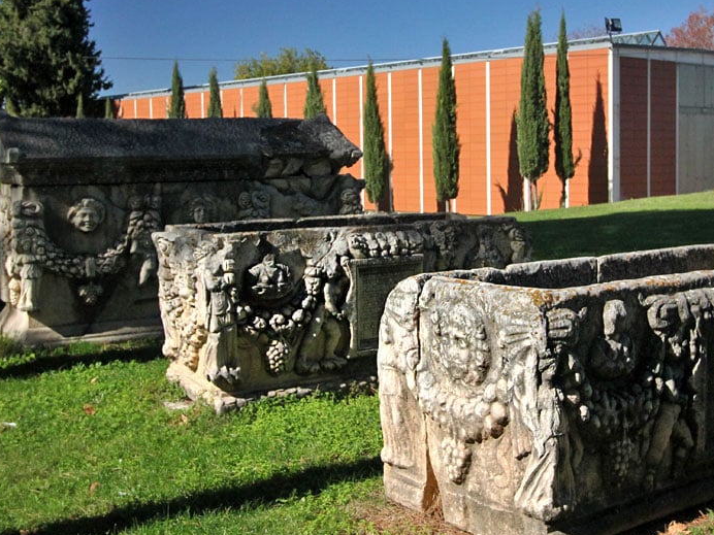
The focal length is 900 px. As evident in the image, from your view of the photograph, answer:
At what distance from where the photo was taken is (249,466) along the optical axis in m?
4.84

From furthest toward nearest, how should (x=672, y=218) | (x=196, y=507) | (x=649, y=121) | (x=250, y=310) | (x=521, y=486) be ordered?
(x=649, y=121) → (x=672, y=218) → (x=250, y=310) → (x=196, y=507) → (x=521, y=486)

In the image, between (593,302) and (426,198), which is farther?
(426,198)

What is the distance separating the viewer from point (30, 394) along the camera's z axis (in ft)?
21.4

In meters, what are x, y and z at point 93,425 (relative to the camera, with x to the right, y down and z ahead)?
(-1.64, 0.98, 5.76)

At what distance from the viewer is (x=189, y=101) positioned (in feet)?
125

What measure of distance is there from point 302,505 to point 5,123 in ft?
17.1

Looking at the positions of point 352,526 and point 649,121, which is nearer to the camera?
point 352,526

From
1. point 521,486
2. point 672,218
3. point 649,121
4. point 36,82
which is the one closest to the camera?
point 521,486

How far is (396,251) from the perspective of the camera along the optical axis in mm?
6187

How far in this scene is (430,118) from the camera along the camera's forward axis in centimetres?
2775

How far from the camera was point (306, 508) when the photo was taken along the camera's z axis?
165 inches

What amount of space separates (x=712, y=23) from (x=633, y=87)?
2875cm

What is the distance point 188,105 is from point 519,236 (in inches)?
1298

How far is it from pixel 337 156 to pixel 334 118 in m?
22.4

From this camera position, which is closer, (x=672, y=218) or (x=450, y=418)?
(x=450, y=418)

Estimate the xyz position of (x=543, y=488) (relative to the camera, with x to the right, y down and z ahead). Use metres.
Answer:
(0.71, 0.84, 3.42)

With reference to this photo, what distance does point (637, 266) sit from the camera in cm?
496

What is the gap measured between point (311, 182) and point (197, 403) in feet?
11.7

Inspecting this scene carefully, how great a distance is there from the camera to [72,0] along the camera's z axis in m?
28.7

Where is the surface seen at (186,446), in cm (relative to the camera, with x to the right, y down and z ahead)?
(-97, 102, 524)

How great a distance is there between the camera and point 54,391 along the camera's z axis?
6.60m

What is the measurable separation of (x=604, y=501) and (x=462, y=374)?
29.8 inches
